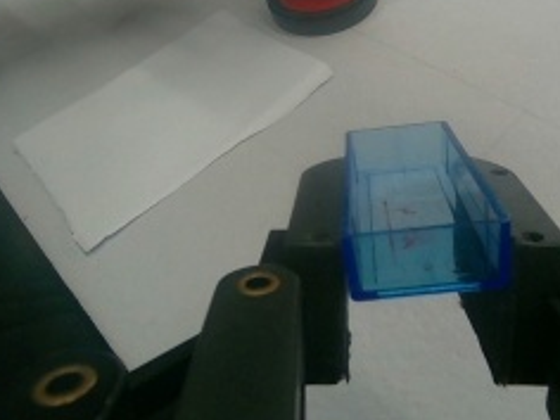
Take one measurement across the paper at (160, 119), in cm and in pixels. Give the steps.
Real size ≈ 14.7 cm
Opposite edges: (53, 194), (275, 40)
Size in pixels = √((275 - 53)² + (194 - 40)²) = 270 px
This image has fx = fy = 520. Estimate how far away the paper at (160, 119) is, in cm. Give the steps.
Depth = focal length × real size / size in pixels = 520 × 14.7 / 270 = 28.3 cm
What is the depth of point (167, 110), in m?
0.286
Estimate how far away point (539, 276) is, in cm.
7.4
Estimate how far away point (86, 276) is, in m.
0.227
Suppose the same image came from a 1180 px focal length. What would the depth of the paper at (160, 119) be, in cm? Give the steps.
Depth = focal length × real size / size in pixels = 1180 × 14.7 / 270 = 64.2 cm
